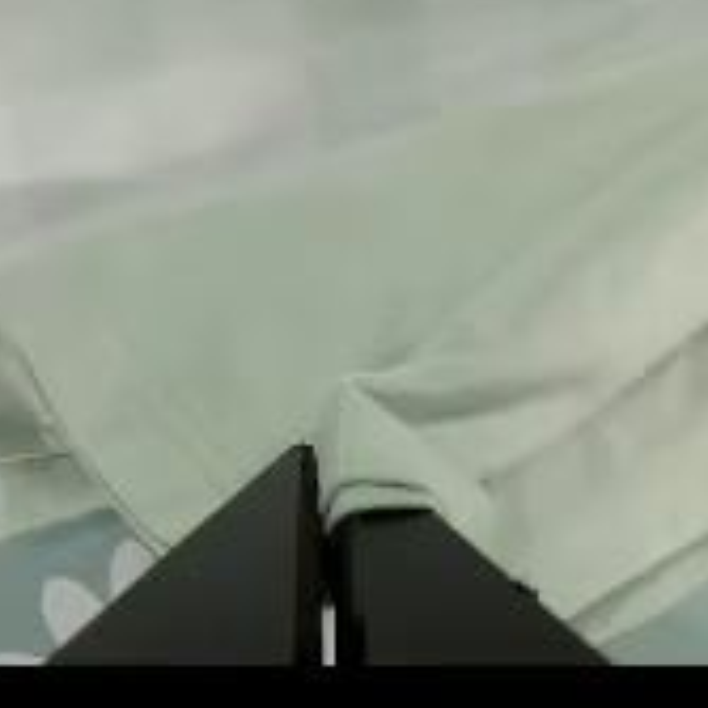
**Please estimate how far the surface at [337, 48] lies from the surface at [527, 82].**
6.5 cm.

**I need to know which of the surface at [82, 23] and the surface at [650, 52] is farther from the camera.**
The surface at [650, 52].

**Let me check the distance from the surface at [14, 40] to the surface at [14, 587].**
12.9 cm.

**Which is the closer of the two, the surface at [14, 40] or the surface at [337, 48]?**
The surface at [14, 40].

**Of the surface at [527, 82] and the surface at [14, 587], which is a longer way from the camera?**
The surface at [527, 82].

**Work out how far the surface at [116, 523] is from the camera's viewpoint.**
25.7 cm.

